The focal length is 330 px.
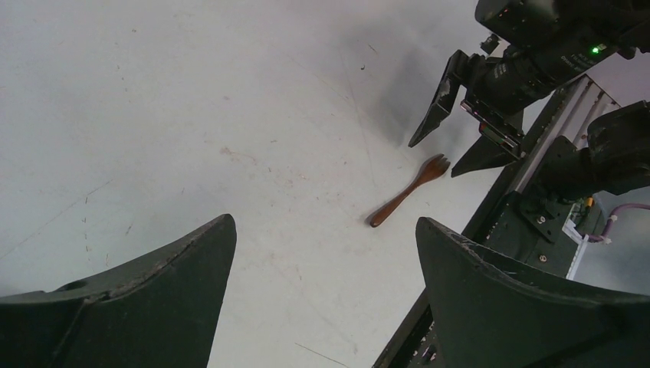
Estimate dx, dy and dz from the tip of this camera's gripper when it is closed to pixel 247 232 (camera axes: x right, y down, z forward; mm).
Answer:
(-79, 31, 189)

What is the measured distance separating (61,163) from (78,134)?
3.4cm

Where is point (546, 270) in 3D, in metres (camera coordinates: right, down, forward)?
(0.291, 0.112, 0.432)

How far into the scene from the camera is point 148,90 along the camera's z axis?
1.198 ft

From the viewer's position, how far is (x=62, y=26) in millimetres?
364

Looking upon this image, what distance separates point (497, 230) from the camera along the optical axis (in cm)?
43.6

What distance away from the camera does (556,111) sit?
23.20 inches

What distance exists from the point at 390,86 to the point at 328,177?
0.187 m

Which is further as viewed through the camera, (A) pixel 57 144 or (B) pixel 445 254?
(A) pixel 57 144

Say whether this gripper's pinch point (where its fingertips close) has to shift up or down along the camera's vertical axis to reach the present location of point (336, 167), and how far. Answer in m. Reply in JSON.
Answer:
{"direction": "up", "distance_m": 0.039}

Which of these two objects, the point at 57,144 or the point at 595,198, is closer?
the point at 57,144

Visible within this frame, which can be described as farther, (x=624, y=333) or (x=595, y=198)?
(x=595, y=198)

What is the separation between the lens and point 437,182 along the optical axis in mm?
440

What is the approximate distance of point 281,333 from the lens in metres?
0.313

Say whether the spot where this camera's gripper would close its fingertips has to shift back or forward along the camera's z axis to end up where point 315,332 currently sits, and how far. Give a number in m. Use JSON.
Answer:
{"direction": "forward", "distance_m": 0.173}

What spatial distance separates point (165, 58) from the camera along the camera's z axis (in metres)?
0.387

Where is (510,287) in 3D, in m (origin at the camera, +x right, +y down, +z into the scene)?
(0.041, 0.023, 0.073)

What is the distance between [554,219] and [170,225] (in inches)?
19.55

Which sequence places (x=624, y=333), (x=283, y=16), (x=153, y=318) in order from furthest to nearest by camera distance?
(x=283, y=16), (x=153, y=318), (x=624, y=333)

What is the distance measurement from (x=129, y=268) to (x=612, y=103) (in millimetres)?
856

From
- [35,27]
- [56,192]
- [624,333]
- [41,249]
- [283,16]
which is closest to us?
[624,333]

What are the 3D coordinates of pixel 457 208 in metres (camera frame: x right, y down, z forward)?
(0.173, 0.031, 0.434)

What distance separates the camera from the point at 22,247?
0.907 ft

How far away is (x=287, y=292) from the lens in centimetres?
32.8

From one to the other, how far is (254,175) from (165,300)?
283 millimetres

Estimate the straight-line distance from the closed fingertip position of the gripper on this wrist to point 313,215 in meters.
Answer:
0.220

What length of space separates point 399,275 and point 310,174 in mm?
154
